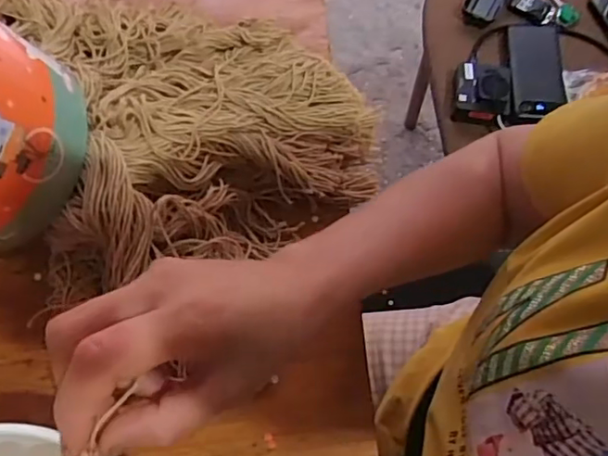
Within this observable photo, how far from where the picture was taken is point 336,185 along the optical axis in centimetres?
40.7

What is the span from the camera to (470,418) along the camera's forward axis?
31.0 centimetres

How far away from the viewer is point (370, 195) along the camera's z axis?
1.358ft

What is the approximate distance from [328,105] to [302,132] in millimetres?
29

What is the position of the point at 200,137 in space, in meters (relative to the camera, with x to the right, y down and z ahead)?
(-0.069, -0.060, 0.375)

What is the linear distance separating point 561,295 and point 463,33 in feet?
2.119

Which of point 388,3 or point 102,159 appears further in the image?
point 388,3

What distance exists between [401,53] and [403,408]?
3.331ft

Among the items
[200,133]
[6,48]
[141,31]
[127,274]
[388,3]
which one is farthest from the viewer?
[388,3]

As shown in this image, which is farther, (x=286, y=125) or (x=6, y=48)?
(x=286, y=125)

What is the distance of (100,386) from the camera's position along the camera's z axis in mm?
205

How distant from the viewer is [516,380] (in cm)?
28.0

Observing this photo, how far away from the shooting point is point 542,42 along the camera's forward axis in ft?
2.684

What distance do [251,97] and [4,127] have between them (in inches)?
6.44

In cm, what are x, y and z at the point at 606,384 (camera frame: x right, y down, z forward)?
(12.5, 6.5, 23.4)

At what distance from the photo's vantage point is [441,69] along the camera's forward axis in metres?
0.805

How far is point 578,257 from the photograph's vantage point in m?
0.278

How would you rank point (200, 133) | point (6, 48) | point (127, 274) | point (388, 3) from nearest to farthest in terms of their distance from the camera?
1. point (6, 48)
2. point (127, 274)
3. point (200, 133)
4. point (388, 3)

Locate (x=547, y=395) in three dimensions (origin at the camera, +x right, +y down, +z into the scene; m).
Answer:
(0.114, 0.078, 0.264)

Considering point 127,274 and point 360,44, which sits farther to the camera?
point 360,44

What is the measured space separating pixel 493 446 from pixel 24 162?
287 millimetres

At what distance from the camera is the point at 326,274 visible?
29.4 cm

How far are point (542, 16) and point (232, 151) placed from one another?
26.02 inches
